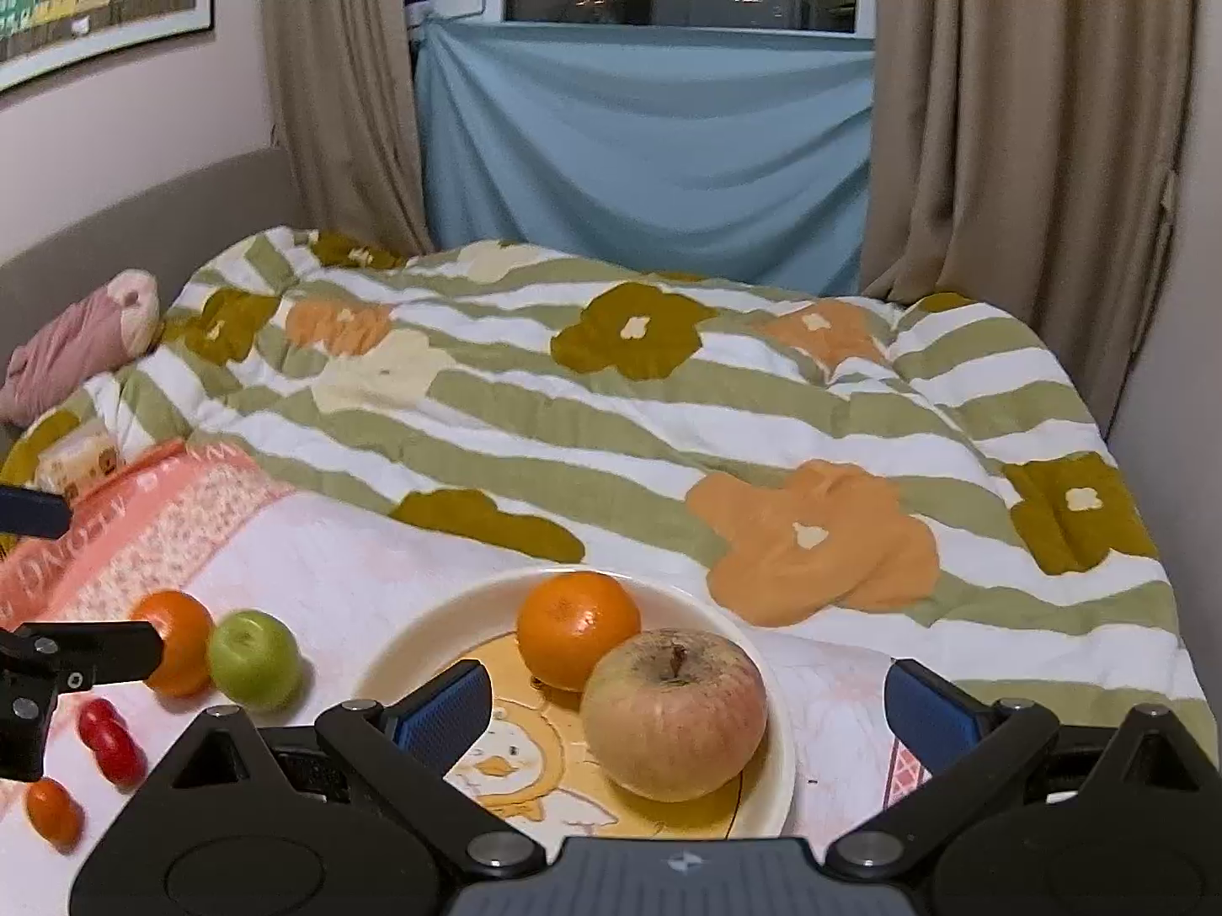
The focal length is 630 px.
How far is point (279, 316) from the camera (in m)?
0.964
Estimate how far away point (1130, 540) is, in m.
0.592
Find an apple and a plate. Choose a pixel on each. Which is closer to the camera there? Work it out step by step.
Apple: pixel (671, 705), depth ≈ 22.1 cm
Plate: pixel (530, 769), depth ≈ 26.0 cm
Compare the depths: 22.1 < 26.0
Answer: apple
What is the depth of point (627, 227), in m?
1.404
